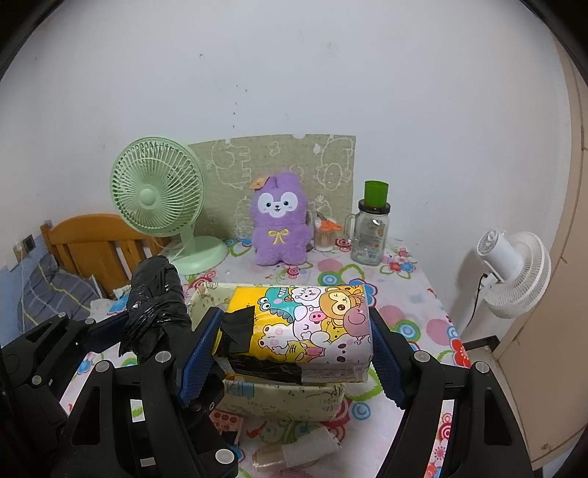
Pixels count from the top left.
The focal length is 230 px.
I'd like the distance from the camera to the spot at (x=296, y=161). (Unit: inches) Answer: 21.0 in.
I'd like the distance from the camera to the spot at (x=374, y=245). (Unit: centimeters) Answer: 47.2 cm.
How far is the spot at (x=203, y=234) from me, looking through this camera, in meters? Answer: 0.653 m.
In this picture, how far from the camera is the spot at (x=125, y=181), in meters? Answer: 0.337 m.
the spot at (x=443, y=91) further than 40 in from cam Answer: No.
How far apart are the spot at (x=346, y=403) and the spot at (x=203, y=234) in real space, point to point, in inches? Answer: 23.3 in.
